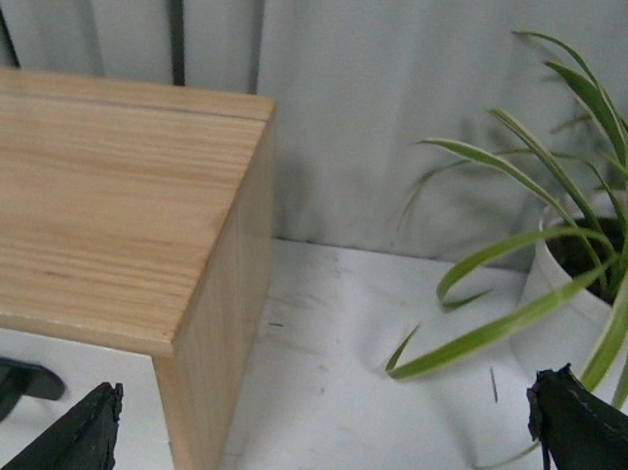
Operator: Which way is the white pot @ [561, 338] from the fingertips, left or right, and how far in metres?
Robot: 0.223 m right
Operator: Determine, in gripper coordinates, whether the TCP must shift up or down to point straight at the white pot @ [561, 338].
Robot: down
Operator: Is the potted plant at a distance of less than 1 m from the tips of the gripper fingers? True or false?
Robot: true
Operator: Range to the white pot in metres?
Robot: ~0.391 m
